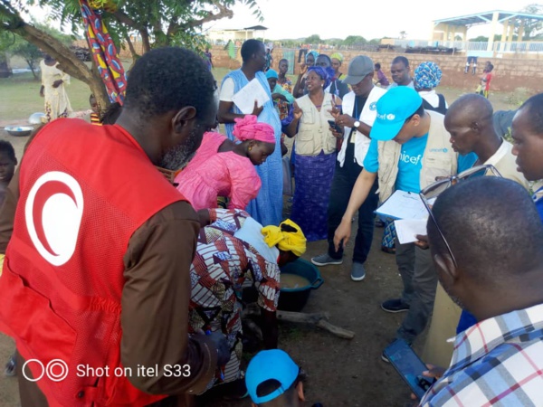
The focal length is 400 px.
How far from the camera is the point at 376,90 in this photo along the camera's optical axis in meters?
4.29

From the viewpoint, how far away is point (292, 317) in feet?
10.7

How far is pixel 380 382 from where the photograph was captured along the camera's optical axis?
2848 millimetres

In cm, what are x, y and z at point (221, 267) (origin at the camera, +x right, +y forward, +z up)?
(-26, 212, -34)

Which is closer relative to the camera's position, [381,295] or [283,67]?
[381,295]

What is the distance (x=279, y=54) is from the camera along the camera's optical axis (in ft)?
81.4

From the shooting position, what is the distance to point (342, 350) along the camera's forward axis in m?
3.15

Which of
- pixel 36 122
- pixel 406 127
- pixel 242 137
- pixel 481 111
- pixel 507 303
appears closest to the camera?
pixel 507 303

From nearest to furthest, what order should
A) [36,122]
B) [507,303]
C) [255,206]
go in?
[507,303] → [255,206] → [36,122]

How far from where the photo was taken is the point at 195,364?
1.34m

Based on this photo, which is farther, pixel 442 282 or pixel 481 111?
pixel 481 111

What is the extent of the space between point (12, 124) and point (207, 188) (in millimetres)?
10145

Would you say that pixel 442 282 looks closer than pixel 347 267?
Yes

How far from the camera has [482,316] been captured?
1129mm

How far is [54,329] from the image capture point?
1233mm

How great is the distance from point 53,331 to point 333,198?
11.5 ft

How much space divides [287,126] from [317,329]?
2.56 metres

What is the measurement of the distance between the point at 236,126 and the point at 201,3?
1.00 meters

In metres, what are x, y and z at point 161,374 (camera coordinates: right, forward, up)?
(-0.33, 1.21, -0.52)

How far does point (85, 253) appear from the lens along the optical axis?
1147mm

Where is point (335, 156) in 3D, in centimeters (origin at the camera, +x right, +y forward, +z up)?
(77, 487, 58)

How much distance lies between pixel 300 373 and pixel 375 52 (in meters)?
26.6

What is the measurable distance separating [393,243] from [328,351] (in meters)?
1.98
